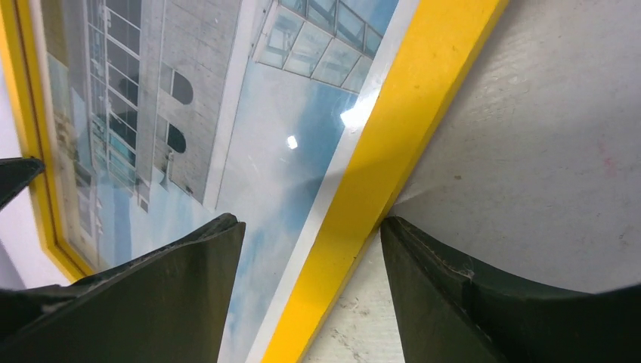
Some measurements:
Question: Estimate the distance between the camera and the spot at pixel x=155, y=268.
Answer: 82 millimeters

Question: The spot at pixel x=264, y=25 closer than the spot at pixel x=139, y=286? (Y/N)
Answer: N

Question: Tell me which of the spot at pixel x=453, y=174 and the spot at pixel x=241, y=54 sits nearer to the lens.
Answer: the spot at pixel x=453, y=174

Question: Find the distance between the spot at pixel x=449, y=168 and the spot at pixel x=241, y=54.
Answer: 113 millimeters

